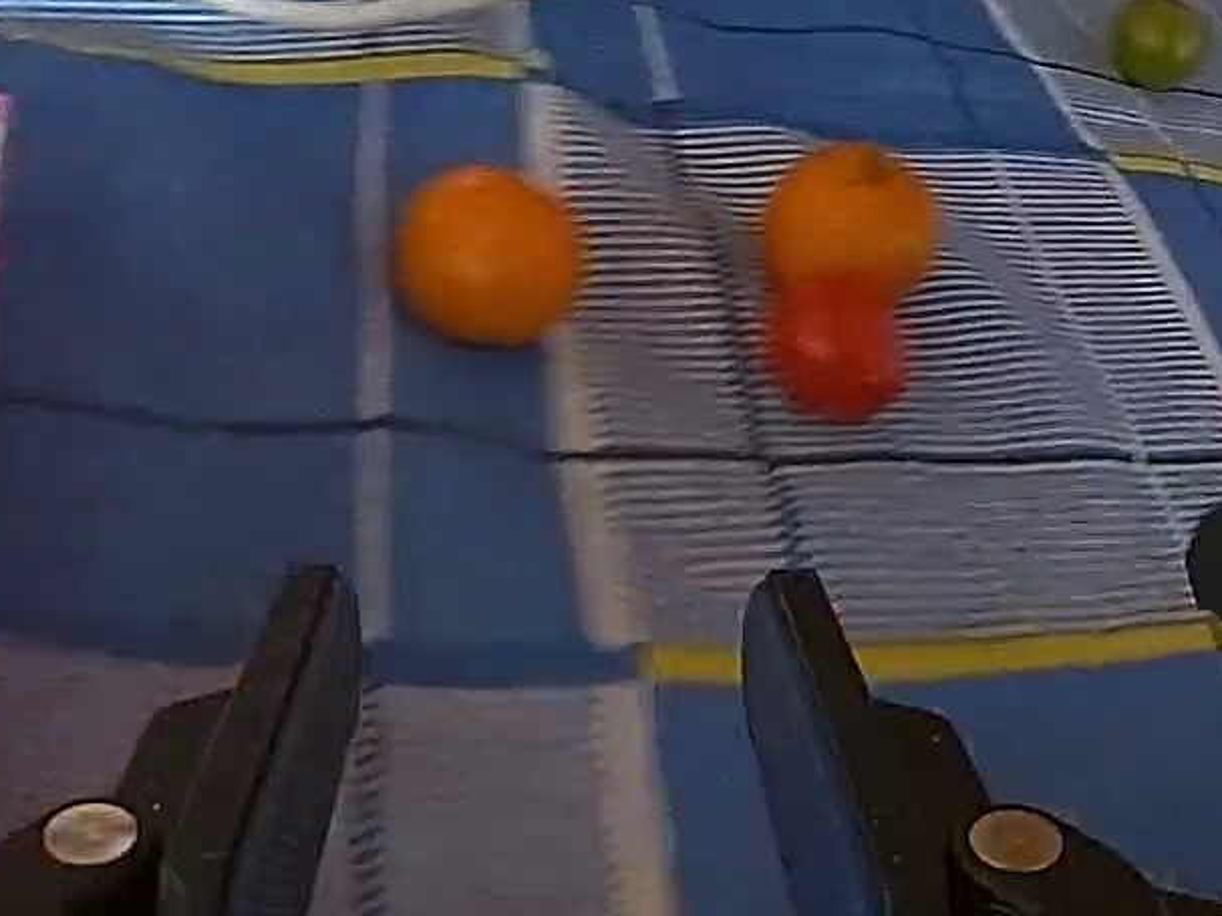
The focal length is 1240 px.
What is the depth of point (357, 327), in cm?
24.2
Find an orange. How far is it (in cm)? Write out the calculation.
Location: (482, 238)
Opposite edges: (395, 255), (580, 255)
Size in the image = 580 - 395 = 185 px
True size ~ 3.6 cm
Distance from the camera = focal length * true size / size in the image = 1240 * 3.6 / 185 = 24.1 cm
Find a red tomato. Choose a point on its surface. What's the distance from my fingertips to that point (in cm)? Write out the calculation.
Where the fingertips would meet: at (542, 596), depth ~ 13.1 cm
Red tomato: at (830, 329), depth ~ 24.3 cm
Forward = object depth - fingertip depth = 24.3 - 13.1 = 11.2 cm
Right of the fingertips ~ 5.7 cm
Down from the fingertips ~ -2.4 cm
Total distance = sqrt(forward**2 + right**2 + down**2) = sqrt(11.2**2 + 5.7**2 + (-2.4)**2) = 12.8 cm
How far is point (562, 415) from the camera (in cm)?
23.8
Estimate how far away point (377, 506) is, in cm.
21.4
